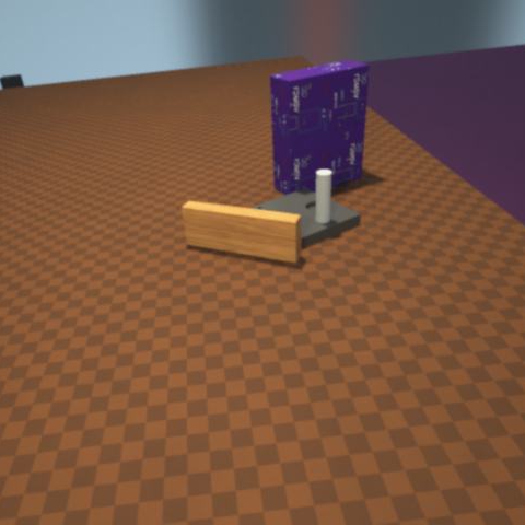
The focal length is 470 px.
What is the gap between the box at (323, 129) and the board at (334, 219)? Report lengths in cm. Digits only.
0.4
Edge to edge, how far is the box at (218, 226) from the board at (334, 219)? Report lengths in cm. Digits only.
0.7
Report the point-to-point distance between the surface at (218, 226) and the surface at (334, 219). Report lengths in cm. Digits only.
11.9
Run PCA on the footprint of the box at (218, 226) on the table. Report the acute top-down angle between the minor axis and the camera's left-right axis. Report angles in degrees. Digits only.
66
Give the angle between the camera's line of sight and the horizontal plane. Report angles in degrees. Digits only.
33
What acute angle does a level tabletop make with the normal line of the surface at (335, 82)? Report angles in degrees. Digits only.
0
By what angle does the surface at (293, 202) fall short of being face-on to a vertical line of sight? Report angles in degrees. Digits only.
0
